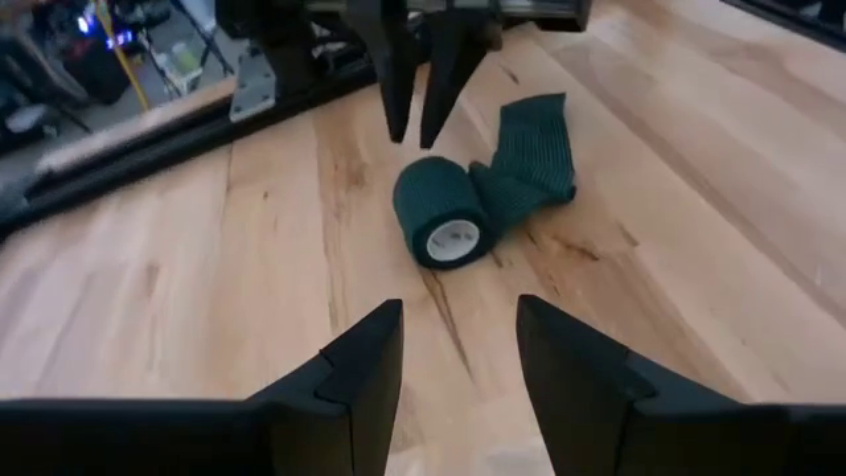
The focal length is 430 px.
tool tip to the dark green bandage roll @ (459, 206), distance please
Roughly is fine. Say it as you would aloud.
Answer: five inches
